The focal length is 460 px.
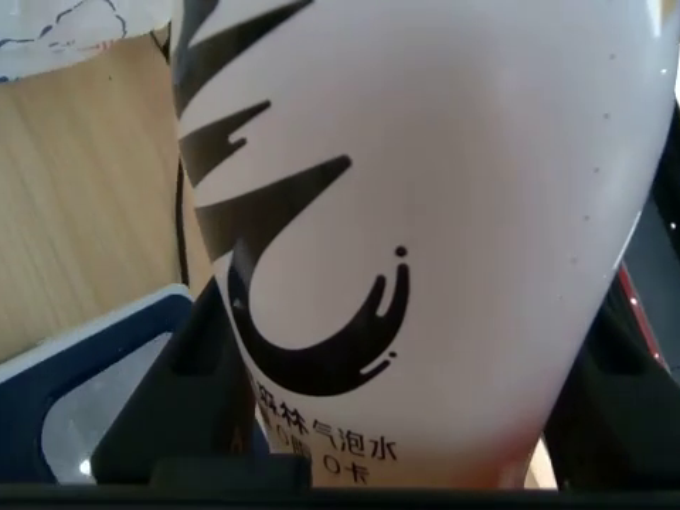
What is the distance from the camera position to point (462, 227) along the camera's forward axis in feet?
0.186

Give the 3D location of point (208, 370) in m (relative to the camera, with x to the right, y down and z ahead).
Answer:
(-0.023, 0.020, 0.082)

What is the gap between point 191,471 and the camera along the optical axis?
0.061 meters

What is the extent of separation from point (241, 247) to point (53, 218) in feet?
0.672

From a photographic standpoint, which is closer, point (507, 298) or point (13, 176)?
point (507, 298)

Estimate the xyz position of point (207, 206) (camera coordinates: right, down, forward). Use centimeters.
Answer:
(-1.9, -0.7, 6.8)

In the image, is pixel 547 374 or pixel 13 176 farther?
pixel 13 176

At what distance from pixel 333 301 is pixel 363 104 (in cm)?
2.7

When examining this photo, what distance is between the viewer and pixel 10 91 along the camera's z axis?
238 mm

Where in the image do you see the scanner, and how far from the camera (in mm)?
(61,411), 121 mm

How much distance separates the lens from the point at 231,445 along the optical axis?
75 millimetres

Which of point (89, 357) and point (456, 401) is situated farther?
point (89, 357)

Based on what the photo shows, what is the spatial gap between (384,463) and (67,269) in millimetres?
203

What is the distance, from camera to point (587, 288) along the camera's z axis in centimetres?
6.5

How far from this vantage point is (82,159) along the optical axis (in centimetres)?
26.8

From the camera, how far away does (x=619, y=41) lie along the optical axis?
0.050 meters

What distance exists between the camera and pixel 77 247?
0.235 meters
